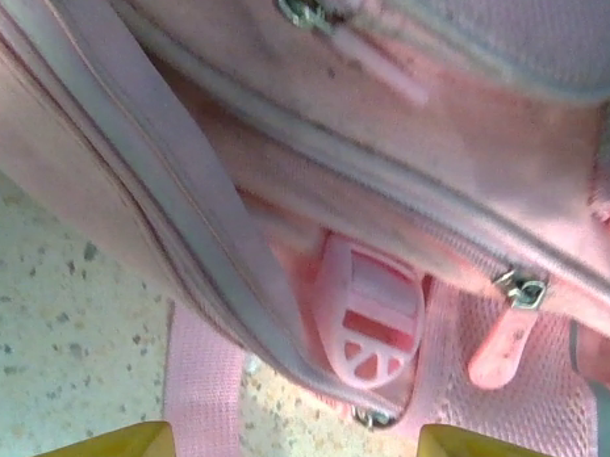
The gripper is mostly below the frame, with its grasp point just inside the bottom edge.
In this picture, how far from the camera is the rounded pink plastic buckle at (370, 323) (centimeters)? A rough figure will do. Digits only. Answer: 13
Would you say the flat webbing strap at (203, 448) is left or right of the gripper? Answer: left
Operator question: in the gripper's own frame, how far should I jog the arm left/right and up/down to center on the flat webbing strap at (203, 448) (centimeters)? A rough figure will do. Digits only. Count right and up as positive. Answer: -3, -6
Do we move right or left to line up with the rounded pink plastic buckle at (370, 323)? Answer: right
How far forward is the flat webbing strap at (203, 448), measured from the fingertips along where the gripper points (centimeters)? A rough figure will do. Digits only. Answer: 5
